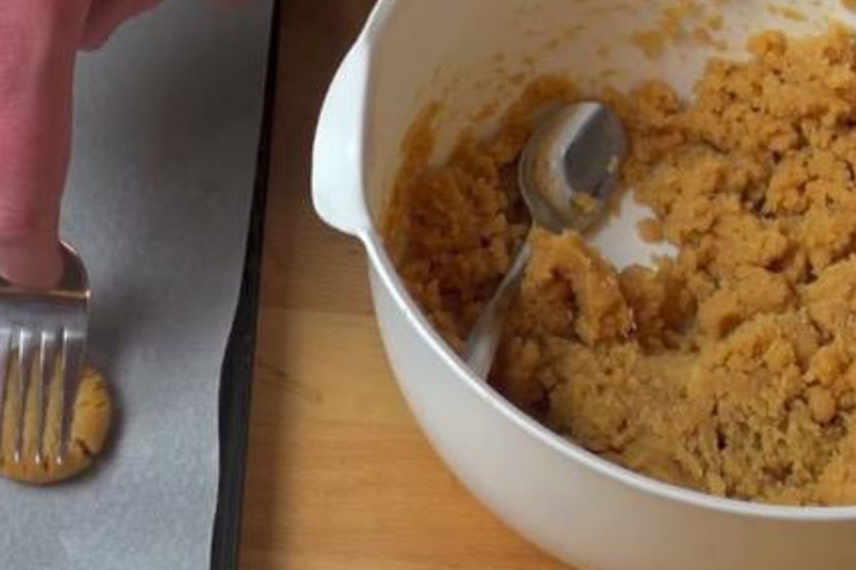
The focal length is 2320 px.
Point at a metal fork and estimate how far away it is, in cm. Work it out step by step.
Position in the image: (41, 347)
Edge pixels: (17, 463), (63, 243)
Span in the image = √((63 − 17)² + (463 − 243)²) = 225 px
Physical span ≈ 6.2 cm
Depth = focal length × physical span / span in the image = 2320 × 6.2 / 225 = 63.9 cm
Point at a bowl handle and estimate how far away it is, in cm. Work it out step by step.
Position in the image: (342, 148)
Edge pixels: (338, 227), (356, 43)
Span in the image = √((356 − 338)² + (227 − 43)²) = 185 px
Physical span ≈ 4.5 cm
Depth = focal length × physical span / span in the image = 2320 × 4.5 / 185 = 56.4 cm
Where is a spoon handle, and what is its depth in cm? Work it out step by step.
Position in the image: (495, 318)
Edge pixels: (471, 372), (527, 238)
Span in the image = √((527 − 471)² + (372 − 238)²) = 145 px
Physical span ≈ 3.9 cm
Depth = focal length × physical span / span in the image = 2320 × 3.9 / 145 = 62.4 cm
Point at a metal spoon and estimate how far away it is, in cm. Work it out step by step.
Position in the image: (554, 200)
Edge pixels: (472, 371), (602, 106)
Span in the image = √((602 − 472)² + (371 − 106)²) = 295 px
Physical span ≈ 8.4 cm
Depth = focal length × physical span / span in the image = 2320 × 8.4 / 295 = 66.1 cm
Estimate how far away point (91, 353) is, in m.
0.654
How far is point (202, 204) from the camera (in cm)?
67.2
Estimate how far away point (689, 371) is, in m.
0.620
